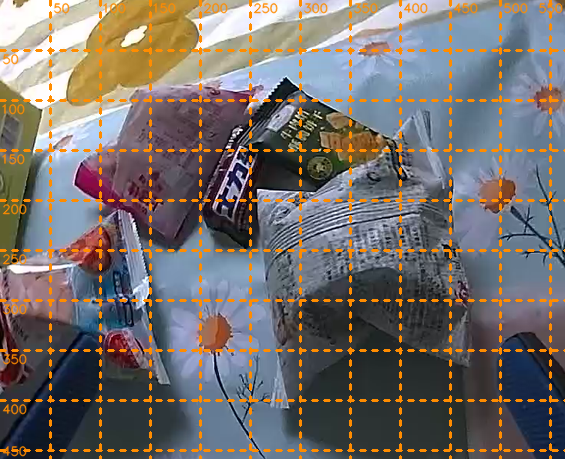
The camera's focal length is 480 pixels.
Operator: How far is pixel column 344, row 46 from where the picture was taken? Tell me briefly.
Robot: Depth: 0.334 m.
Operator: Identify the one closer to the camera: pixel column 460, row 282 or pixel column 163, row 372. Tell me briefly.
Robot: Pixel column 460, row 282.
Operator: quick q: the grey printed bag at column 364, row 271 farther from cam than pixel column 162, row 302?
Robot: No.
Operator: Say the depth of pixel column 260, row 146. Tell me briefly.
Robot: It's roughly 0.278 m from the lens.
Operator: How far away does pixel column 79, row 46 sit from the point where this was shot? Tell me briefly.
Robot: It's roughly 0.787 m from the lens.
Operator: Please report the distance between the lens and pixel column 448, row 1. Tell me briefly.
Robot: Depth: 0.475 m.
